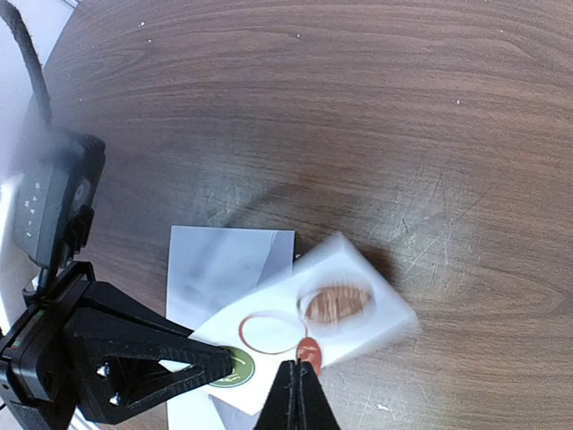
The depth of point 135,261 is 26.0 centimeters.
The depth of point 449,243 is 17.8 centimeters.
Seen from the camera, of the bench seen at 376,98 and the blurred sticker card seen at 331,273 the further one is the bench.
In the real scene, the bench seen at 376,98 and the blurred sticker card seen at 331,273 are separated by 15.3 centimeters, point to point.
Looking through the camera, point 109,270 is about 27.2 centimeters away.
